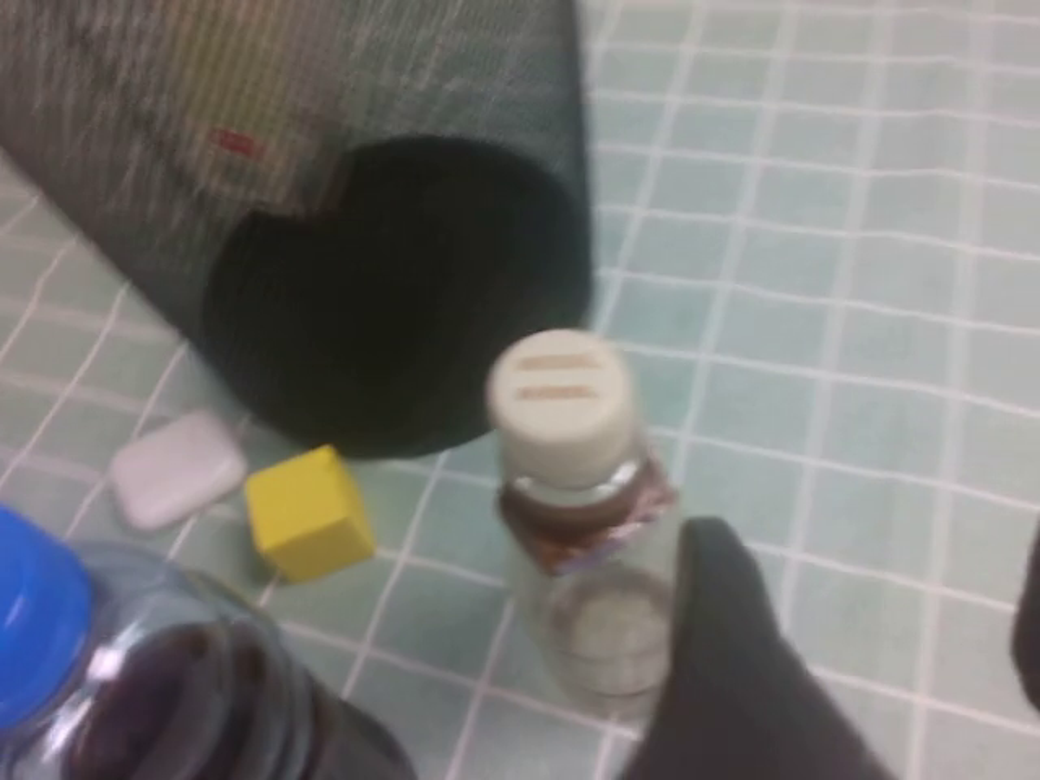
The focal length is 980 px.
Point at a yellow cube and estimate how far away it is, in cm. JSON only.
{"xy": [309, 520], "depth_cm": 37.9}
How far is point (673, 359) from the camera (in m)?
0.455
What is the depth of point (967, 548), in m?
0.383
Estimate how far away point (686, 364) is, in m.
0.452
